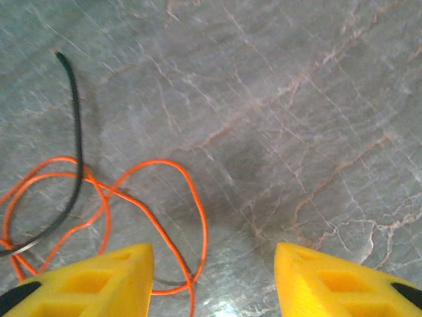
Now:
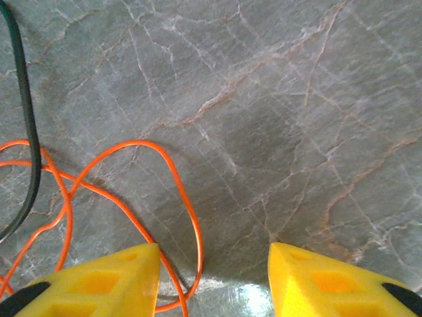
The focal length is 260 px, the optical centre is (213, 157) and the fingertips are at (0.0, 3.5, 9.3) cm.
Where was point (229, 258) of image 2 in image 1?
[226, 249]
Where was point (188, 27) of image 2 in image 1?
[200, 81]
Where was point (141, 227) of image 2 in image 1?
[158, 226]
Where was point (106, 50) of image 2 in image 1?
[139, 93]
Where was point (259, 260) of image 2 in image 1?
[248, 250]
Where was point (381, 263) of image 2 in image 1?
[333, 250]
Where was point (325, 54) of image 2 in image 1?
[293, 105]
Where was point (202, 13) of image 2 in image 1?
[210, 73]
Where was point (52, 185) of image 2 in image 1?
[86, 192]
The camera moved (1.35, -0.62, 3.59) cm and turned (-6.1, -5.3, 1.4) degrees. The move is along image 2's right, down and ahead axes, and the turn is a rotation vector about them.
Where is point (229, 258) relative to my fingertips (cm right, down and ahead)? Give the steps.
Match in image 1: (226, 249)
Lens distortion: small
Corrected for the turn = (226, 249) rotated by (6.1, 5.3, -1.4) degrees = (251, 219)
Parallax in y = 219 - 258 = -39 px
Pixels from centre = 219 - 157 = 62 px
Depth = (focal length * move down - pixels from centre * move ahead) / parallax = (260 * (-0.62) - 62 * 3.59) / (-39) = (-161.2 - 222.58) / (-39) = -383.78 / (-39) = 9.8 cm
Right of the camera = (x - centre x) * depth / focal length = (229 - 213) * 9.8 / 260 = 0.6 cm
Down from the camera = (y - centre y) * depth / focal length = (258 - 157) * 9.8 / 260 = 3.8 cm
Offset = (right, down, depth) - fingertips = (0.6, 3.8, 9.8) - (0.0, 3.5, 9.3) = (0.6, 0.3, 0.5) cm
Would the fingertips close on that exact spot? yes
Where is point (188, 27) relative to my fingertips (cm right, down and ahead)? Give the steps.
Match in image 1: (200, 81)
Lens distortion: small
Corrected for the turn = (200, 81) rotated by (6.1, 5.3, -1.4) degrees = (222, 50)
Parallax in x = 222 - 188 = 34 px
Pixels from centre = 222 - 213 = 9 px
Depth = (focal length * move right - pixels from centre * move ahead) / parallax = (260 * 1.35 - 9 * 3.59) / 34 = (351 - 32.31) / 34 = 318.69 / 34 = 9.4 cm
Right of the camera = (x - centre x) * depth / focal length = (188 - 213) * 9.4 / 260 = -0.9 cm
Down from the camera = (y - centre y) * depth / focal length = (27 - 157) * 9.4 / 260 = -4.7 cm
Offset = (right, down, depth) - fingertips = (-0.9, -4.7, 9.4) - (0.0, 3.5, 9.3) = (-0.9, -8.2, 0.1) cm
Would the fingertips close on that exact spot? no
